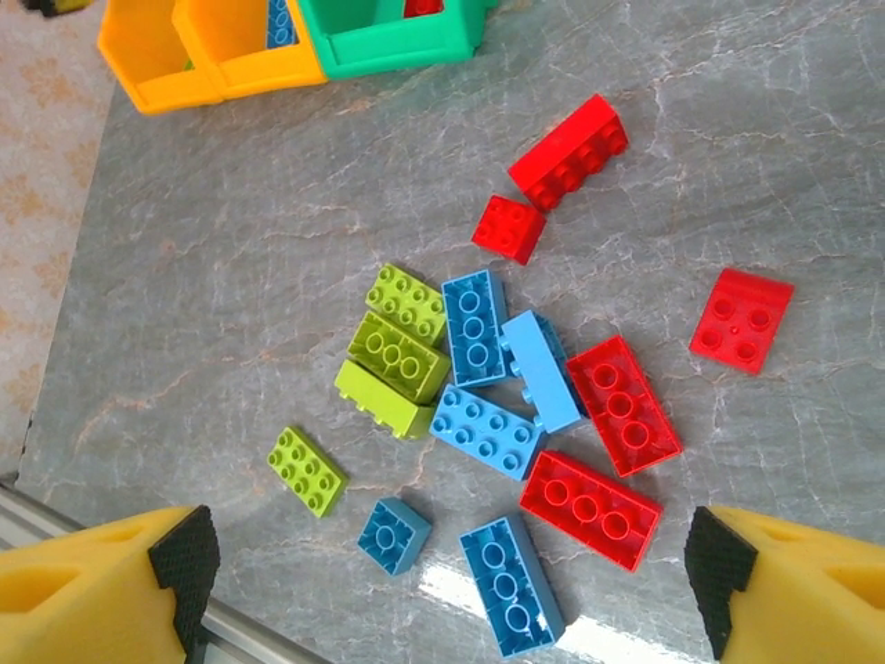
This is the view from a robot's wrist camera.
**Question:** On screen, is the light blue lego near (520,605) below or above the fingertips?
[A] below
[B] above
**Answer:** A

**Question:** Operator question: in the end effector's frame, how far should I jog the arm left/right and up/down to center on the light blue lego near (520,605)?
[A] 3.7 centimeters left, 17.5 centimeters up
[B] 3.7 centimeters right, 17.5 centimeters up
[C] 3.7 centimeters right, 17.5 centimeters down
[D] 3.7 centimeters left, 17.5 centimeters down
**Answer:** C

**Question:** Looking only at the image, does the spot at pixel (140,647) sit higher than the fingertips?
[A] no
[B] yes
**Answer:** A

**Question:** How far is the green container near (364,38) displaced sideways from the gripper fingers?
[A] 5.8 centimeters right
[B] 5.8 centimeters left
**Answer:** B

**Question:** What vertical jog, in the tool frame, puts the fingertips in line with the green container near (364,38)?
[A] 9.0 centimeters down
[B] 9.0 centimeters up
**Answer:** B

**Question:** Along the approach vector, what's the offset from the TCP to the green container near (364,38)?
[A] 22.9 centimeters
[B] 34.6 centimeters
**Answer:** B

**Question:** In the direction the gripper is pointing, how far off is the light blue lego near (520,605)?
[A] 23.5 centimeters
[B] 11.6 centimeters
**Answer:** B

